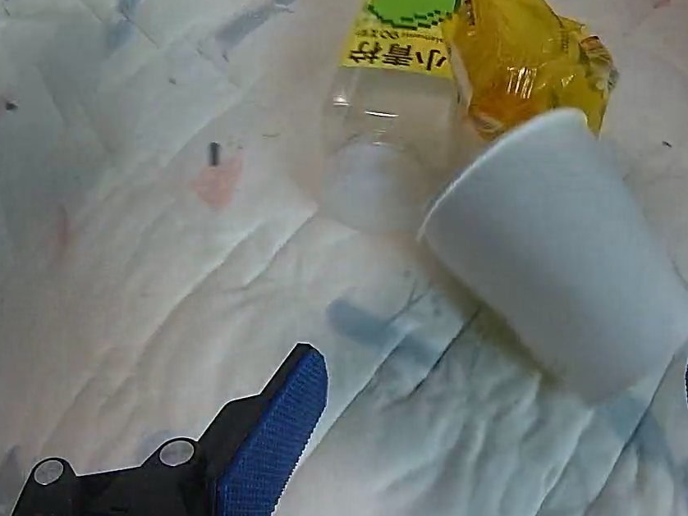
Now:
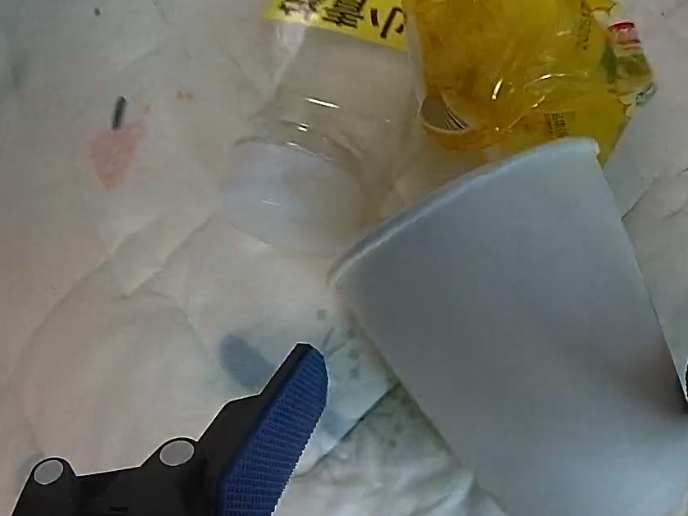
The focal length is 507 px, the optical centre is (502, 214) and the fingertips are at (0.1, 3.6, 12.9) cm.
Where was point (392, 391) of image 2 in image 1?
[470, 321]
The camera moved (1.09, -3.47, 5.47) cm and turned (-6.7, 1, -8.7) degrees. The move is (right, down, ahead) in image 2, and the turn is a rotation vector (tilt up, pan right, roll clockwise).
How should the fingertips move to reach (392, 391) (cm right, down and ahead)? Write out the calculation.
Same point in image 1: (470, 321)
Lens distortion: small
Corrected for the turn = (470, 321) rotated by (6.7, -1, 8.7) degrees = (451, 254)
Shift in y = 254 - 391 = -137 px
Pixels from centre = 254 - 214 = 40 px
Depth = (focal length * move down - pixels from centre * move ahead) / shift = (507 * (-3.47) - 40 * 5.47) / (-137) = (-1759.29 - 218.8) / (-137) = -1978.09 / (-137) = 14.4 cm
Right of the camera ~ -3.3 cm
Down from the camera ~ 5.4 cm
Offset = (right, down, depth) - fingertips = (-3.3, 5.4, 14.4) - (0.1, 3.6, 12.9) = (-3.4, 1.8, 1.5) cm
Is that point where the fingertips would close? no
